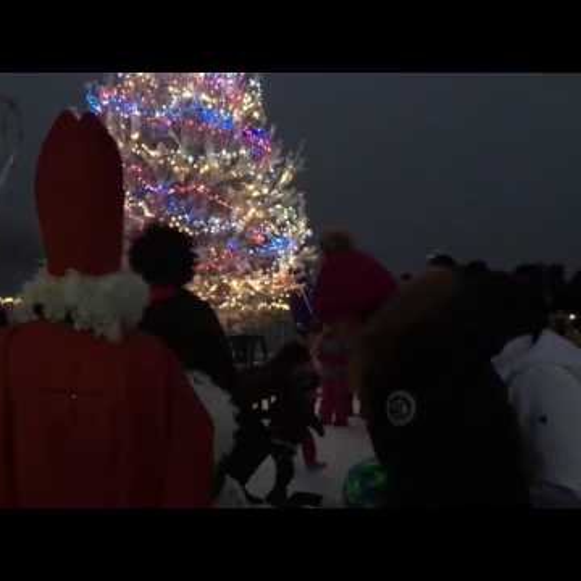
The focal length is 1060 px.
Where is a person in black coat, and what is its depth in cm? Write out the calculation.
Position in the image: (184, 312)
Edge pixels: (149, 228), (223, 483)
Span in the image = sqrt((223 - 149)^2 + (483 - 228)^2) = 266 px
Physical span ≈ 103.1 cm
Distance from the camera = focal length * physical span / span in the image = 1060 * 103.1 / 266 = 410.8 cm
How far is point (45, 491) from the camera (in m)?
2.80
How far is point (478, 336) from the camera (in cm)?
267.3
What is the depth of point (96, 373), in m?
2.82
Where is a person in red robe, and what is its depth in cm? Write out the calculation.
Position in the image: (65, 373)
Edge pixels: (42, 505), (104, 128)
Span in the image = sqrt((104 - 42)^2 + (505 - 128)^2) = 382 px
Physical span ≈ 101.8 cm
Distance from the camera = focal length * physical span / span in the image = 1060 * 101.8 / 382 = 282.5 cm
